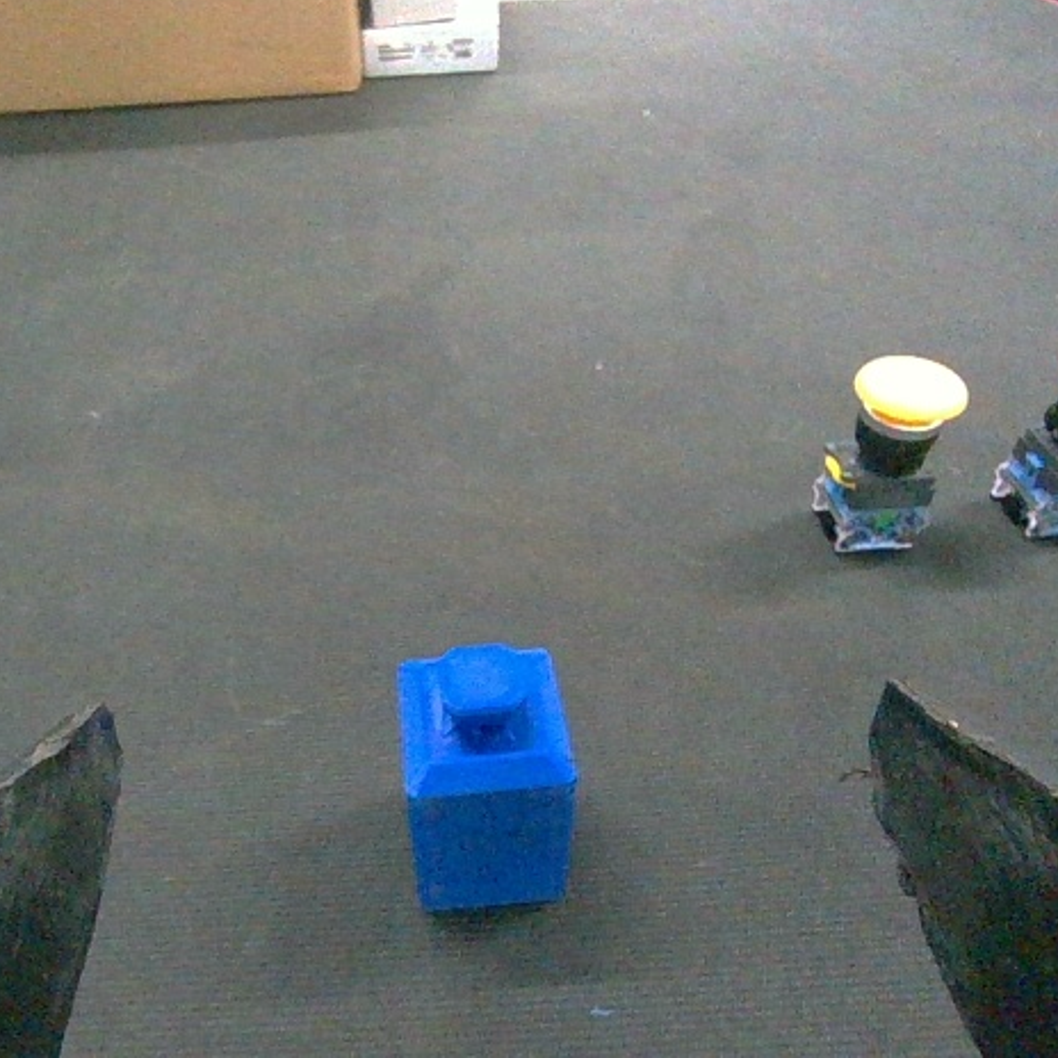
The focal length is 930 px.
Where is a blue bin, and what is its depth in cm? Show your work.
Pixel: (486, 737)
Opposite edges: (407, 783), (573, 768)
Apparent span = √((573 − 407)² + (783 − 768)²) = 167 px
Actual span ≈ 4.3 cm
Depth = focal length × actual span / apparent span = 930 × 4.3 / 167 = 23.9 cm
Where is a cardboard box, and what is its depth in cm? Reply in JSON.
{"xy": [461, 44], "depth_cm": 92.5}
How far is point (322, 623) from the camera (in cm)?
37.7
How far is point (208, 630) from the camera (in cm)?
37.8
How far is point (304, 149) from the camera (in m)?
0.805
